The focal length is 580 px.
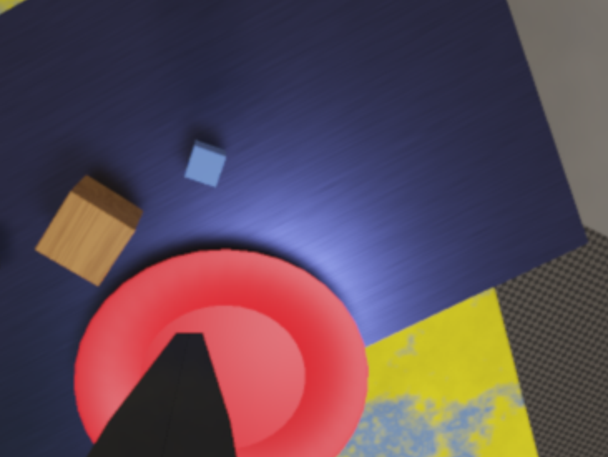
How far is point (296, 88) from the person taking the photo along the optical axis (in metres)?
0.415

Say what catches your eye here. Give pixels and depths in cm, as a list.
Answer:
- plate [256,351]: 46.9 cm
- block [205,163]: 39.8 cm

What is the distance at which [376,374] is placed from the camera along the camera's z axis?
0.496m

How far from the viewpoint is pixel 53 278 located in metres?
0.431

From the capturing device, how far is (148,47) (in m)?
0.392

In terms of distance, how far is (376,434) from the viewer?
0.515 m

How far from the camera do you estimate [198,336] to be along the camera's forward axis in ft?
0.471

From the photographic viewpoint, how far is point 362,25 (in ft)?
1.341

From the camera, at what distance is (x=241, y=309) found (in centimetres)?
45.6
